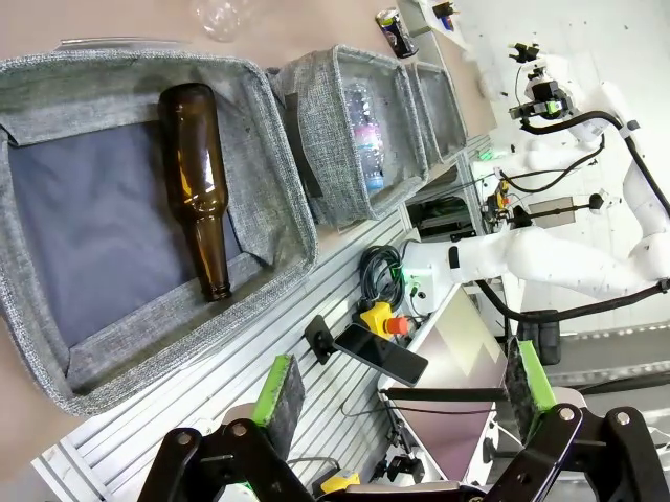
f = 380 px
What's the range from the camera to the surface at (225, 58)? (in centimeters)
30.7 cm.
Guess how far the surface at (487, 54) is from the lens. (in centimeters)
263.5 cm.
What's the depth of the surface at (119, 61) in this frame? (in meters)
0.222 m.
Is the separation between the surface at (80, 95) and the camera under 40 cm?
Yes.
